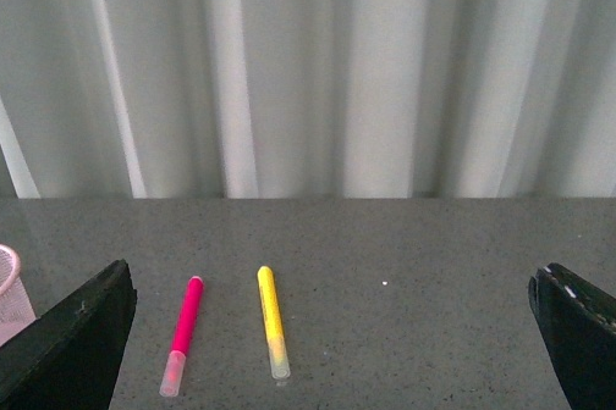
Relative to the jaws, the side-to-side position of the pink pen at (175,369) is 102 millimeters left.
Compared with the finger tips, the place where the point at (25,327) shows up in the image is lower.
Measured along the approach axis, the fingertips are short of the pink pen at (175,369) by 196 millimeters.
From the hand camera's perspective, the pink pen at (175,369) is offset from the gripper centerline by 286 millimeters down.
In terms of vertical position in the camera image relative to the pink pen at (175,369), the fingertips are further up.
